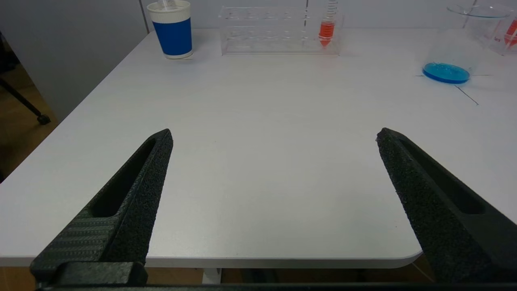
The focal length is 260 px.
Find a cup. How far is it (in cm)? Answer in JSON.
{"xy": [173, 30], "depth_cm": 48.1}
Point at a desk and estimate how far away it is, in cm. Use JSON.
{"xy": [259, 133], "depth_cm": 33.4}
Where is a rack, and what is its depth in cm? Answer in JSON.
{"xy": [279, 30], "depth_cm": 51.4}
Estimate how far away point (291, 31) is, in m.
0.515
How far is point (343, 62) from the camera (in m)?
0.500
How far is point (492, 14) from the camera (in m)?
0.367
